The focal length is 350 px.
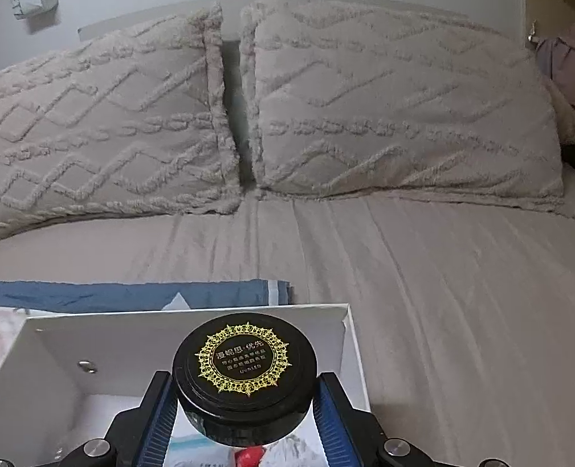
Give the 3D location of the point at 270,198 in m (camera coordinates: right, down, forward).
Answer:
(-0.030, -0.063, 0.629)

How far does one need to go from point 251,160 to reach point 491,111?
1.579 feet

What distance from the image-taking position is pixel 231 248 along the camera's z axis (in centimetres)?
51.4

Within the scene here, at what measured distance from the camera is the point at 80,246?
21.40 inches

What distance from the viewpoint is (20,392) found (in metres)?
0.196

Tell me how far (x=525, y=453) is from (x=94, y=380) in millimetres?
417

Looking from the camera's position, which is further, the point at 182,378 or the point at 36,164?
the point at 36,164

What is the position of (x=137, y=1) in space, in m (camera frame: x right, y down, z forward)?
(-0.400, -0.703, 0.797)

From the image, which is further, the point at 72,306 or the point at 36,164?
the point at 36,164

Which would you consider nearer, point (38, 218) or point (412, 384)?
point (412, 384)

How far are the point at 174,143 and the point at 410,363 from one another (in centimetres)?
50.4

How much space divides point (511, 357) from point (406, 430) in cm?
15.9

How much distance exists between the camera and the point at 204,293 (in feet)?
1.294

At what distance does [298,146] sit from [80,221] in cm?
44.7

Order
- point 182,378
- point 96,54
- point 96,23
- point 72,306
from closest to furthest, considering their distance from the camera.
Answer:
1. point 182,378
2. point 72,306
3. point 96,54
4. point 96,23

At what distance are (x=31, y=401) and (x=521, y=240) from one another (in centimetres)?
68.7

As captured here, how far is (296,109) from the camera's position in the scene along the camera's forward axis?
56.0 cm

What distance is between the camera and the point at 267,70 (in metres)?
0.557

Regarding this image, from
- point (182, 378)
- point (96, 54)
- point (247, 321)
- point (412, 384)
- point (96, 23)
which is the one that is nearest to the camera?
point (182, 378)

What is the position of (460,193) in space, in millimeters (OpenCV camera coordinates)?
(326, -84, 606)

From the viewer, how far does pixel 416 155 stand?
58.6 centimetres

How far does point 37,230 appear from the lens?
0.604 m

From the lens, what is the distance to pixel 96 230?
58.4 cm
